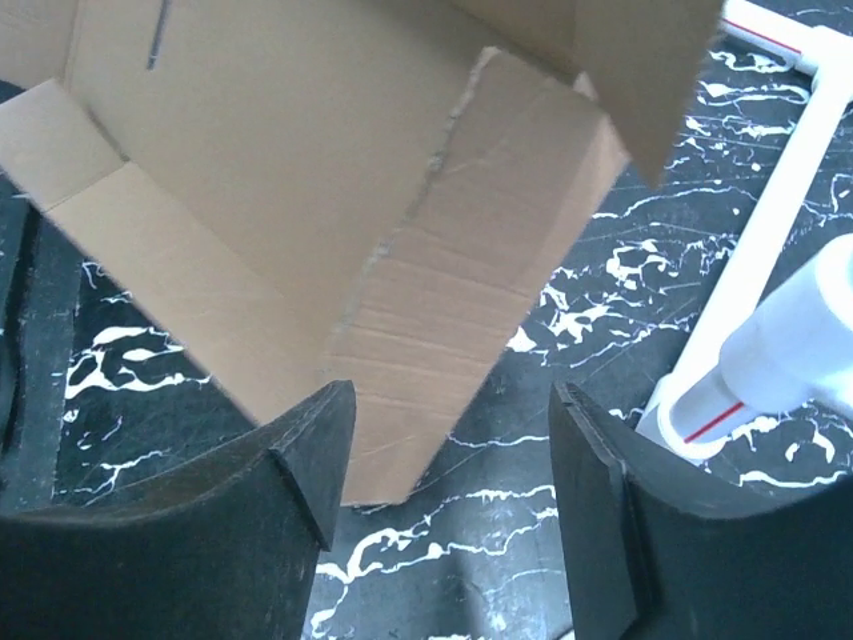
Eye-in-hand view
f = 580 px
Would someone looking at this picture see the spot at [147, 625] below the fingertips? yes
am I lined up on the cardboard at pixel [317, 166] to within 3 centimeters no
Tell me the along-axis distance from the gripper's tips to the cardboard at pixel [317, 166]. approximately 14.0 centimeters
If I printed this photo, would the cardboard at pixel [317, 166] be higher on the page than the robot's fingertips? yes
